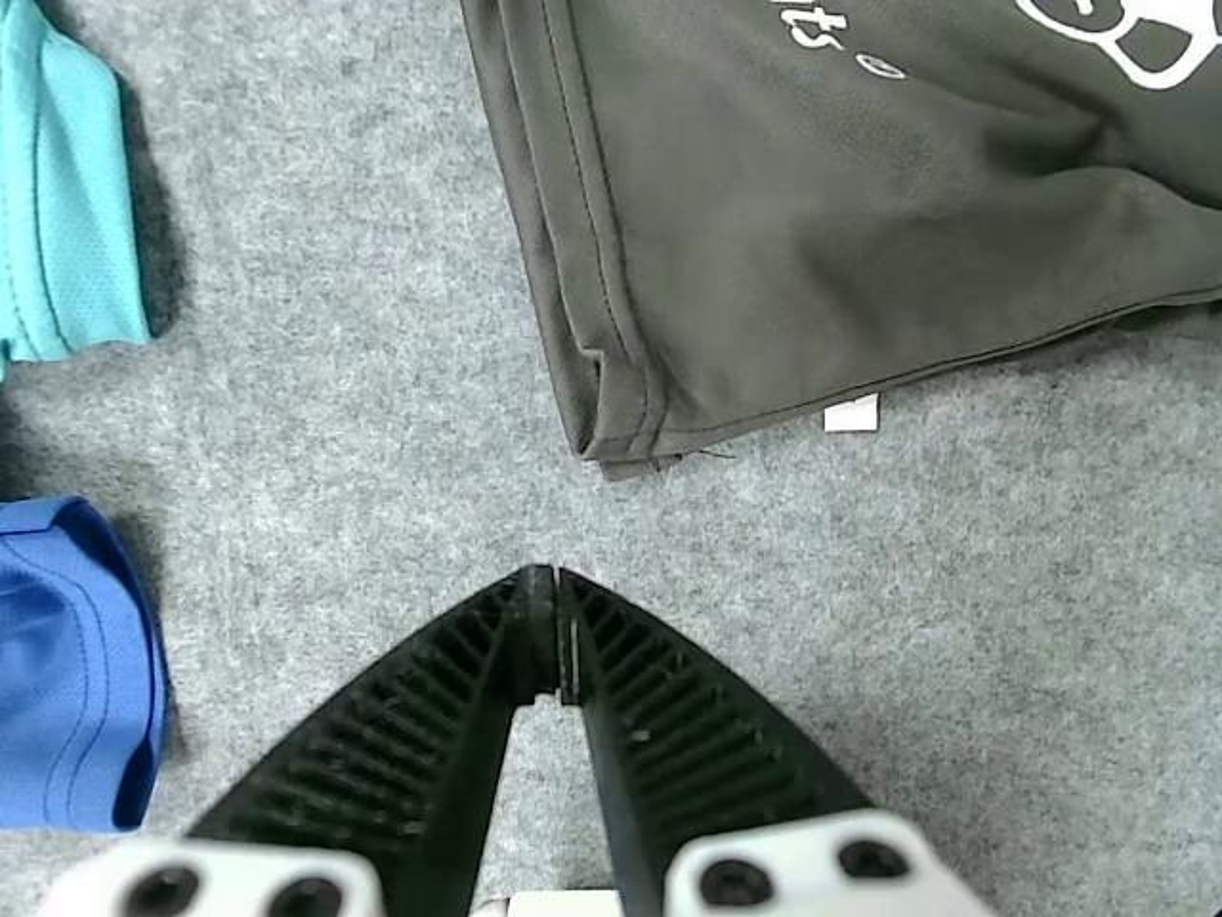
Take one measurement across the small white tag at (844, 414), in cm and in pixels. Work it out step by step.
Physical size: about 1.4 cm
Edge pixels: (823, 417), (876, 412)
Size in pixels = sqrt((876 - 823)^2 + (417 - 412)^2) = 53 px
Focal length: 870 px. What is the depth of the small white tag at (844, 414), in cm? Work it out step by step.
Distance = focal length * physical size / size in pixels = 870 * 1.4 / 53 = 23.0 cm
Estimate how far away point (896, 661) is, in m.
0.233
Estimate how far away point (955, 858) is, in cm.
24.0
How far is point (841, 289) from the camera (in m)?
0.219
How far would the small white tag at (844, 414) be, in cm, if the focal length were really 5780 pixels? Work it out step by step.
Distance = focal length * physical size / size in pixels = 5780 * 1.4 / 53 = 152.7 cm
